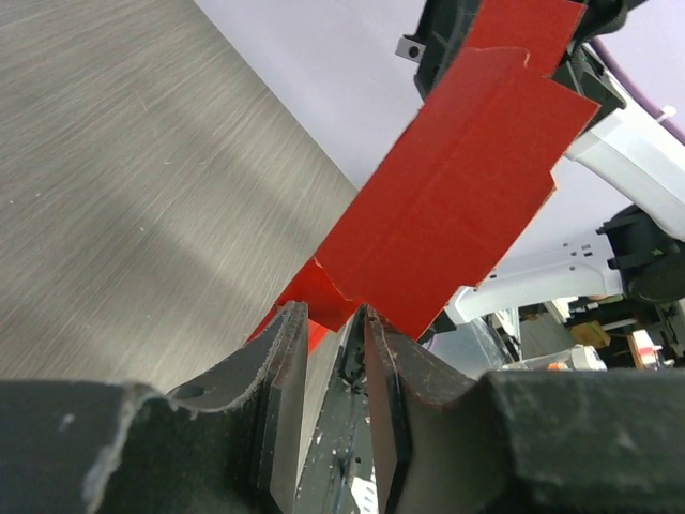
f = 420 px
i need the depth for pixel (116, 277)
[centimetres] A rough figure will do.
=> about 39 centimetres
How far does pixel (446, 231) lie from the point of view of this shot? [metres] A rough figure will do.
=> about 0.12 metres
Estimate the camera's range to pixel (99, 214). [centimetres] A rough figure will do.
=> about 40 centimetres
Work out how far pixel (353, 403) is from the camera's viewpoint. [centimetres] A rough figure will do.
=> about 56 centimetres
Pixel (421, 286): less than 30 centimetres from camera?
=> yes
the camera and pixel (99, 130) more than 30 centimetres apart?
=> yes
